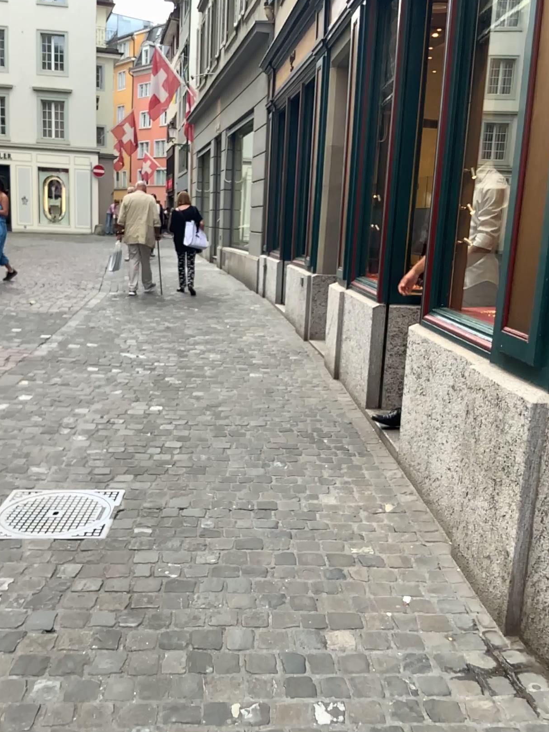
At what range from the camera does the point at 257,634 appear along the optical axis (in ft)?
7.46

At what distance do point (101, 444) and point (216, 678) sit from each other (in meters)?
2.15

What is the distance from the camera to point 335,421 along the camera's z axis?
462 cm

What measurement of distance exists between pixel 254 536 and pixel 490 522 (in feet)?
3.18

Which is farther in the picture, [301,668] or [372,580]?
[372,580]

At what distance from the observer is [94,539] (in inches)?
113

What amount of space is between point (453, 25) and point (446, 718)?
285 cm

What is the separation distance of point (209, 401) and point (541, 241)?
3032mm

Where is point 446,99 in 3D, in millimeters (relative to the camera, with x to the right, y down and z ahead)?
(801, -1237, 3376)

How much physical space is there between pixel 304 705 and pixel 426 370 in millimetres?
1760

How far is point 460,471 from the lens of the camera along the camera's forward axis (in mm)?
2761

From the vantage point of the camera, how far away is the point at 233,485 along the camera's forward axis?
3.50 m

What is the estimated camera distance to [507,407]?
232cm

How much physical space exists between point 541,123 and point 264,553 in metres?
1.79

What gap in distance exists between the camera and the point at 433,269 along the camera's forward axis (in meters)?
3.53

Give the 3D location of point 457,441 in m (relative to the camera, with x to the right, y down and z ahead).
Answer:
(0.71, 0.29, 2.82)

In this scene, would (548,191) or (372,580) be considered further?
(372,580)

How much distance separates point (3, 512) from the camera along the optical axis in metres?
3.06

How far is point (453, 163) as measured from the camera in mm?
3393

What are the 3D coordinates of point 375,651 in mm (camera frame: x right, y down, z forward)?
(308, 868, 2216)
